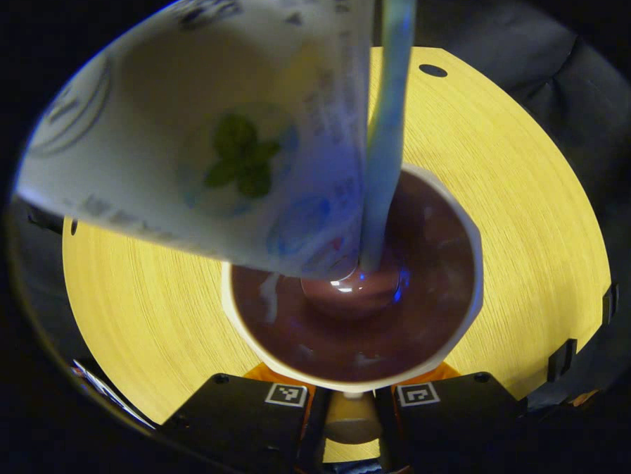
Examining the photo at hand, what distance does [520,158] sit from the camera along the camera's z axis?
21.2 centimetres

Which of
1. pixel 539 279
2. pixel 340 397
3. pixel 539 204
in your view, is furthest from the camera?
pixel 539 204

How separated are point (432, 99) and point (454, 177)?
15.1 centimetres

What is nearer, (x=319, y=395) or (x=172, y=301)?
(x=319, y=395)

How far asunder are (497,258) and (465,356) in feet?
0.392

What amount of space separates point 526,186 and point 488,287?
191 millimetres

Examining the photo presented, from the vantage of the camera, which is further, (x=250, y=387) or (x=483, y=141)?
(x=483, y=141)

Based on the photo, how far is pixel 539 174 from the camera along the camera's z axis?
0.655 feet

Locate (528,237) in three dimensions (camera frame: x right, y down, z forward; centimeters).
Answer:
(25.0, 0.1, 17.8)

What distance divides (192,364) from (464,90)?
1.853ft

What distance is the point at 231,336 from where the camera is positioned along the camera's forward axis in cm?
18.7

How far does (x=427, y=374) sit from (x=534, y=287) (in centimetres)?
21.2

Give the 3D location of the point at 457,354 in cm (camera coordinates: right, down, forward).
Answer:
(12.4, 12.5, 14.9)

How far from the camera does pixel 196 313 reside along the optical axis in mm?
204

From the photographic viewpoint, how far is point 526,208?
194 mm

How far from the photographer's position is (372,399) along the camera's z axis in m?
0.058

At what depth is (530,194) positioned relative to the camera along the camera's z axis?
19.9 cm

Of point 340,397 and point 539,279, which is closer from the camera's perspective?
point 340,397

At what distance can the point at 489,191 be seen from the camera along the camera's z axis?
0.213 metres

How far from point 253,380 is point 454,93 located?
0.432 m

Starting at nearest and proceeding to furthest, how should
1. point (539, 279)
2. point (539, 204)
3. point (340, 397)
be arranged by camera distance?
1. point (340, 397)
2. point (539, 279)
3. point (539, 204)

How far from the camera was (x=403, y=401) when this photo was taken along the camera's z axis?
0.165 feet

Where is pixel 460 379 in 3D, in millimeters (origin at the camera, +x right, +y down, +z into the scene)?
(49, 60, 53)
